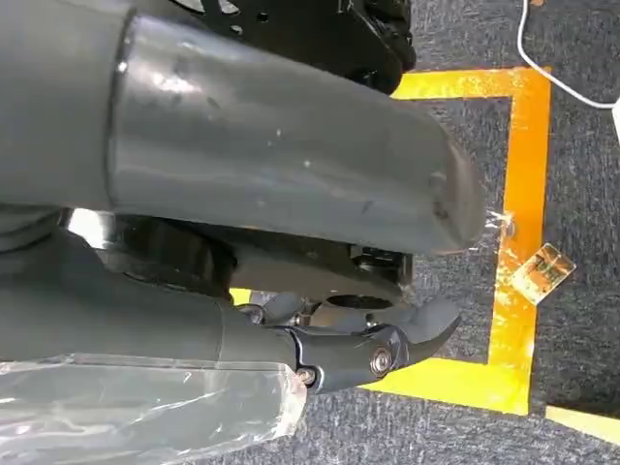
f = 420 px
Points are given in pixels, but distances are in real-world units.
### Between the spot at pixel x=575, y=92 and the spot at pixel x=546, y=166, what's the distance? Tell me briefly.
~159 millimetres

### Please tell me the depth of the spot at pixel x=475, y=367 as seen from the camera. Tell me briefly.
I'd estimate 630 millimetres.

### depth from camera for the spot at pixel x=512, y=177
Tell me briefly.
706 millimetres.

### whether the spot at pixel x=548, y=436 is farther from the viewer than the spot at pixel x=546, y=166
No.

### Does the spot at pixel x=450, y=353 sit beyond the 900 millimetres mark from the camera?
No.

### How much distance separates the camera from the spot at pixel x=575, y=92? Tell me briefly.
I'd estimate 719 millimetres.

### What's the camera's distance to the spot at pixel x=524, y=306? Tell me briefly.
Looks like 632 millimetres.

